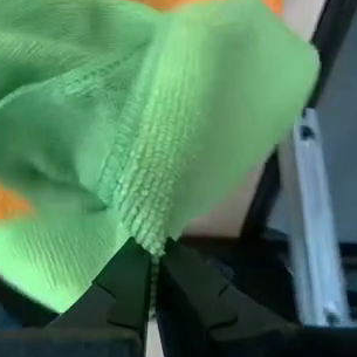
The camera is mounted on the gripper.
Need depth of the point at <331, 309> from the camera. approximately 22.7 cm
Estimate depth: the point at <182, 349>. approximately 7.3 cm
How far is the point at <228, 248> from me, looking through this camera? approximately 29.4 cm
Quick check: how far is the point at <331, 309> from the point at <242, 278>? approximately 6.2 cm
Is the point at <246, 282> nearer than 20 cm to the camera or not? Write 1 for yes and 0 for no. 0
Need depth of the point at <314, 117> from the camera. approximately 27.2 cm
